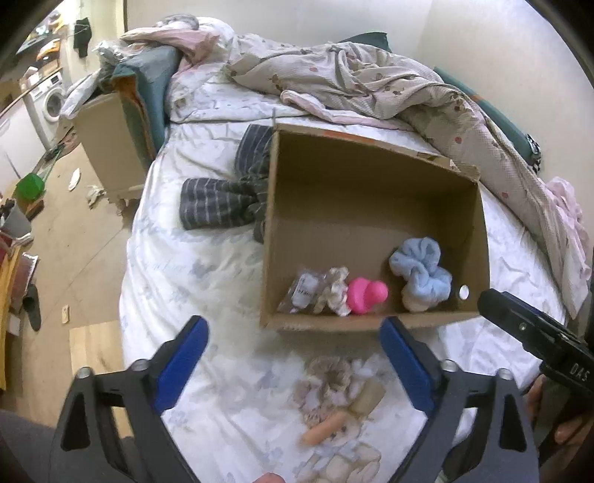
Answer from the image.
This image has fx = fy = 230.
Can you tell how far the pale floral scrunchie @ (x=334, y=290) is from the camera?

23.9 cm.

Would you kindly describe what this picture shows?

An open cardboard box holding a few small items sits on an unmade bed with a floral sheet, with gripper jaws in the foreground and a cluttered room with a washing machine off to the left.

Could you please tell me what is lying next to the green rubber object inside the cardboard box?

The rubbery-looking object in the box is actually bright pink, and a cream-coloured bunched item lies right beside it.

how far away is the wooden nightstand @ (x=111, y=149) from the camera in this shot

55.3 cm.

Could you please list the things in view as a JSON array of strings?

["open cardboard box", "light blue fluffy item", "bright pink object", "cream bunched item", "small clear plastic bag", "dark striped garment", "bed with patterned sheet", "rumpled blanket", "washing machine", "black gripper jaws with blue pads"]

